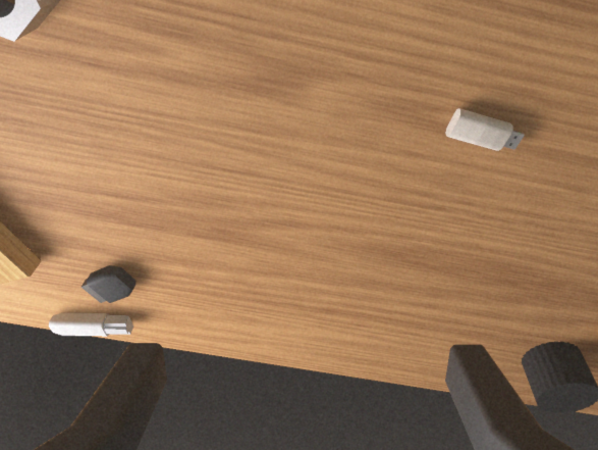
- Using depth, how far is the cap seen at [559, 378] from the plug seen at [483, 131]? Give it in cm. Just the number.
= 18.0
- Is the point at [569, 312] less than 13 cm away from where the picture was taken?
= no
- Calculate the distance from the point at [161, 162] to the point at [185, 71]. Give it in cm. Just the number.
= 5.0
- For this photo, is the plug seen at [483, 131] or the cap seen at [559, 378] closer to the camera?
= plug
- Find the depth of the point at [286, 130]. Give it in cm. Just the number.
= 19.8
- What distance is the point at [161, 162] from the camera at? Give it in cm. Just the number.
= 21.4
